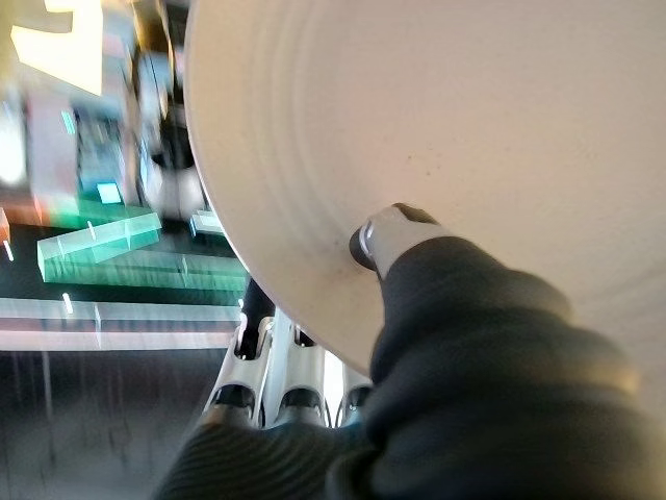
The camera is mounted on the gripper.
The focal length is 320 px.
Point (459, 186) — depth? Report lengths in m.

0.126 m

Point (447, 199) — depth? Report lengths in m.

0.126 m

